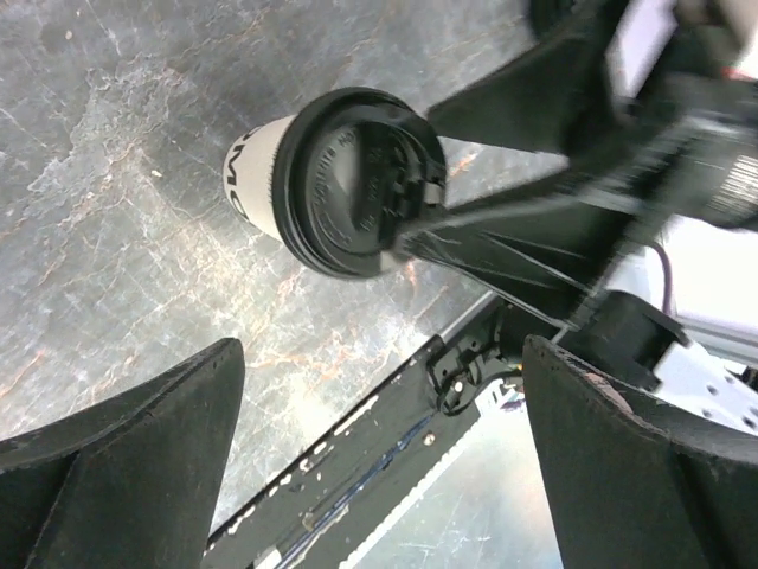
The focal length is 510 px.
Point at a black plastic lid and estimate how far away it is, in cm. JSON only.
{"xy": [359, 162], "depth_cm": 23.2}
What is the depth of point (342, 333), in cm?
38.6
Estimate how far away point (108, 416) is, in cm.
8.9
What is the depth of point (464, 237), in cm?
20.5
